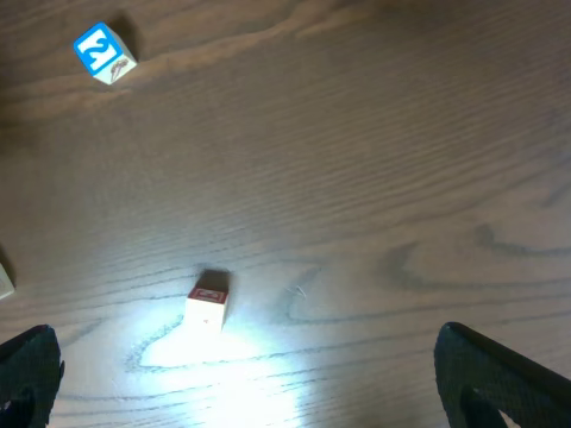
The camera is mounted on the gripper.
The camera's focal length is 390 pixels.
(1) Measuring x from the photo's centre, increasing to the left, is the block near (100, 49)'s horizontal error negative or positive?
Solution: positive
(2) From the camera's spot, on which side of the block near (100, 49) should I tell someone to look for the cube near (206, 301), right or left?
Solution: right
